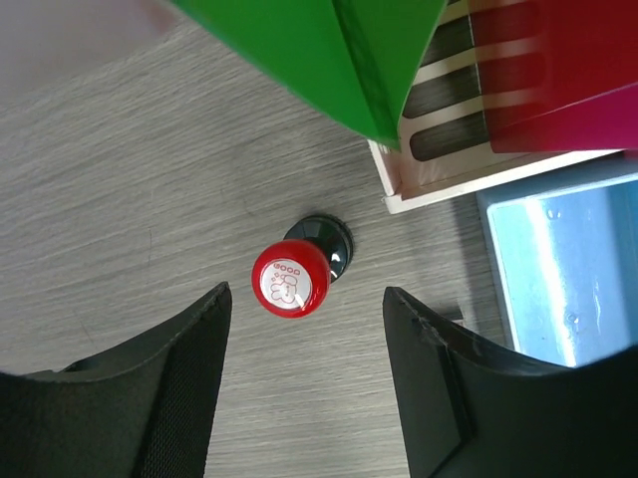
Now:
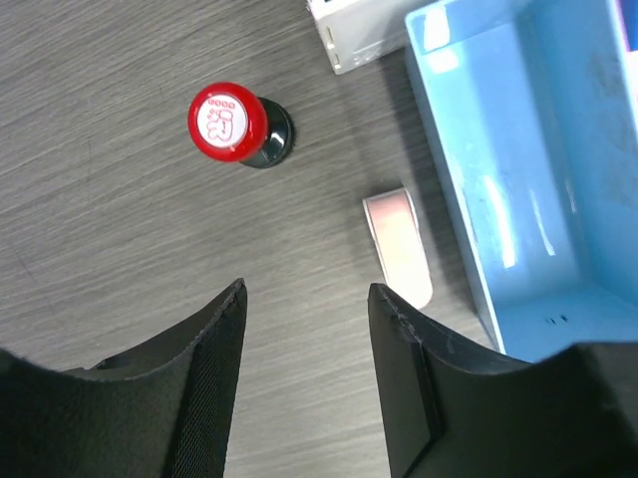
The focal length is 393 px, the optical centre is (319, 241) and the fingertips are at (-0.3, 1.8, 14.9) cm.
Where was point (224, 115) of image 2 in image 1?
[289, 279]
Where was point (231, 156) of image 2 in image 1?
[292, 316]
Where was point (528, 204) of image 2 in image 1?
[596, 349]
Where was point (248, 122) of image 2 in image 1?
[312, 290]
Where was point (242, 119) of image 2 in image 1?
[307, 287]
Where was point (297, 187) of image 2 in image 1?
[351, 299]
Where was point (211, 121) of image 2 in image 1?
[275, 284]
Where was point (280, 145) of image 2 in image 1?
[339, 265]
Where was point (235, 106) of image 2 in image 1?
[300, 273]
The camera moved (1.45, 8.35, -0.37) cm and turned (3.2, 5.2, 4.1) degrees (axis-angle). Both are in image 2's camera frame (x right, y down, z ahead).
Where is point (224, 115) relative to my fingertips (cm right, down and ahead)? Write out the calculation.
Same point in image 1: (289, 279)
Lens distortion: small
Without the rotation = (289, 279) rotated by (-3.2, -5.2, -4.1) degrees = (256, 305)
Disparity in y = 305 − 115 = 190 px
Pixels from centre = 305 − 241 = 64 px
Depth = (focal length × move down − pixels from centre × move ahead) ÷ disparity = (393 × 8.35 − 64 × (-0.37)) ÷ 190 = (3281.55 − (-23.68)) ÷ 190 = 3305.23 ÷ 190 = 17.4 cm
Right of the camera = (x − centre x) × depth ÷ focal length = (224 − 319) × 17.4 ÷ 393 = -4.2 cm
Down from the camera = (y − centre y) × depth ÷ focal length = (115 − 241) × 17.4 ÷ 393 = -5.6 cm
Offset = (right, down, depth) − fingertips = (-4.2, -5.6, 17.4) − (-0.3, 1.8, 14.9) = (-3.9, -7.4, 2.5) cm
Would the fingertips close on that exact spot? no
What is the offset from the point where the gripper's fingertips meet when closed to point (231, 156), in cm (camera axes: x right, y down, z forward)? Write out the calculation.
Same point in image 1: (292, 316)
Lens distortion: small
Without the rotation = (292, 316) rotated by (-3.2, -5.2, -4.1) degrees = (262, 343)
Disparity in y = 343 − 156 = 187 px
Pixels from centre = 343 − 241 = 102 px
Depth = (focal length × move down − pixels from centre × move ahead) ÷ disparity = (393 × 8.35 − 102 × (-0.37)) ÷ 187 = (3281.55 − (-37.74)) ÷ 187 = 3319.29 ÷ 187 = 17.8 cm
Right of the camera = (x − centre x) × depth ÷ focal length = (231 − 319) × 17.8 ÷ 393 = -4.0 cm
Down from the camera = (y − centre y) × depth ÷ focal length = (156 − 241) × 17.8 ÷ 393 = -3.8 cm
Offset = (right, down, depth) − fingertips = (-4.0, -3.8, 17.8) − (-0.3, 1.8, 14.9) = (-3.7, -5.6, 2.9) cm
Would the fingertips close on that exact spot? no
